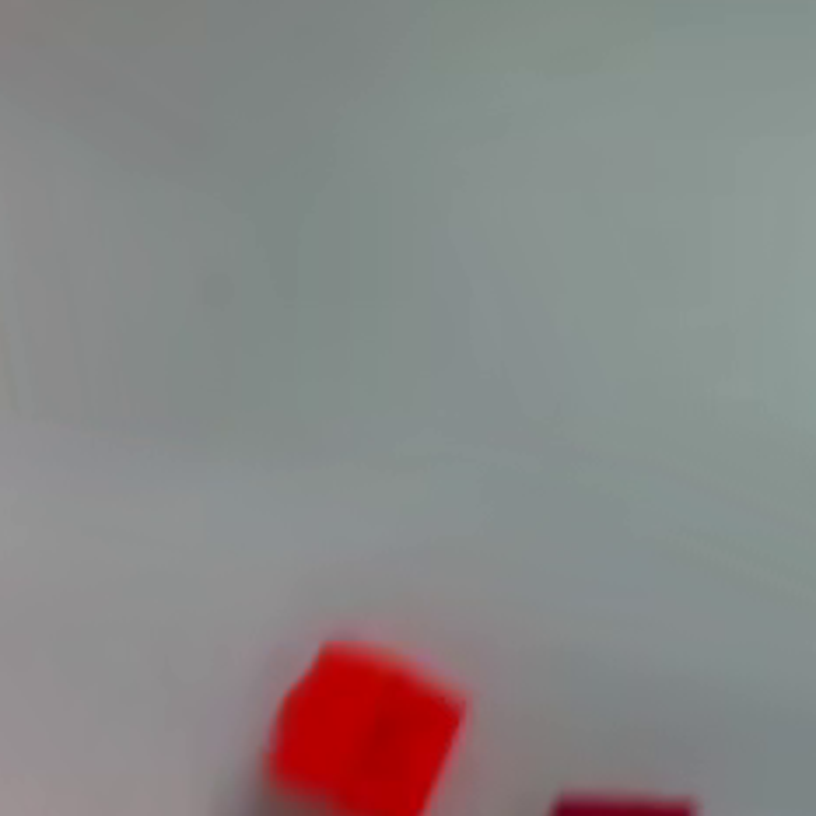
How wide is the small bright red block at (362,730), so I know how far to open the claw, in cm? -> About 1.8 centimetres.
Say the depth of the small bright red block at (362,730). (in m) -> About 0.215 metres.
